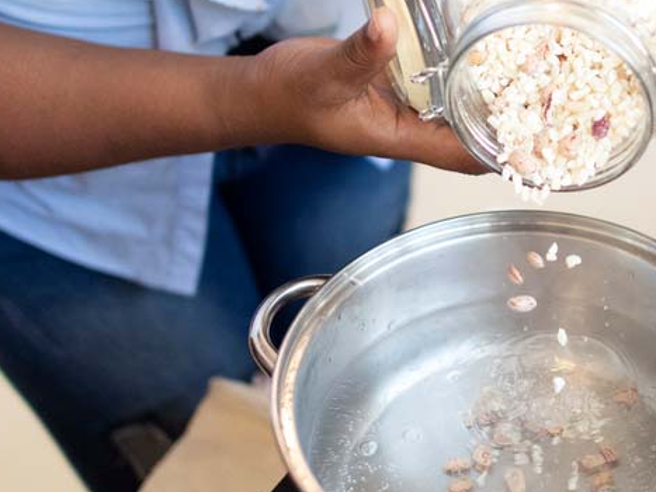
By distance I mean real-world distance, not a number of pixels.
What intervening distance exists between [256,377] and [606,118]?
0.66 meters

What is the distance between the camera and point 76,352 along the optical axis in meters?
0.96

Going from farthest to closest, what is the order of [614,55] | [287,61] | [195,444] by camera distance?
1. [195,444]
2. [287,61]
3. [614,55]

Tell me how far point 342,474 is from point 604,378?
154 mm

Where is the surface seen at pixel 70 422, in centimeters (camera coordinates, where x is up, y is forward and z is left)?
(-14, 102, 21)

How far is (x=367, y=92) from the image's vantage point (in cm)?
65

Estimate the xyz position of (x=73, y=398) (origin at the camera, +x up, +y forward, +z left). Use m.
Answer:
(-0.12, 0.99, 0.20)

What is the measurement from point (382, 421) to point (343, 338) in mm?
59

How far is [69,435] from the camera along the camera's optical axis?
1.04 meters

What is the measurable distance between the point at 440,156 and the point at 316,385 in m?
0.16

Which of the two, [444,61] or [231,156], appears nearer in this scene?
[444,61]

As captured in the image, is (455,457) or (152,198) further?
(152,198)

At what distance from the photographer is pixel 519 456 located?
613 millimetres

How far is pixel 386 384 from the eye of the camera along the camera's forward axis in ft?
2.13

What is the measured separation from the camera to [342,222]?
1.01 m

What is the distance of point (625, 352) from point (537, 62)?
176mm

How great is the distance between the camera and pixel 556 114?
589 millimetres

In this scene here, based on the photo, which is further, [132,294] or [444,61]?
[132,294]

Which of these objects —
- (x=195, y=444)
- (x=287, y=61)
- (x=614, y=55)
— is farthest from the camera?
(x=195, y=444)

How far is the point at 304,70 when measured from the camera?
0.64 meters

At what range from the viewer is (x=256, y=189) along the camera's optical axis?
3.30 ft

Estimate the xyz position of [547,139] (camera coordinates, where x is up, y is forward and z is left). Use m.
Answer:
(0.06, 0.59, -0.11)

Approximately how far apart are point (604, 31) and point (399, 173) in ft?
1.73
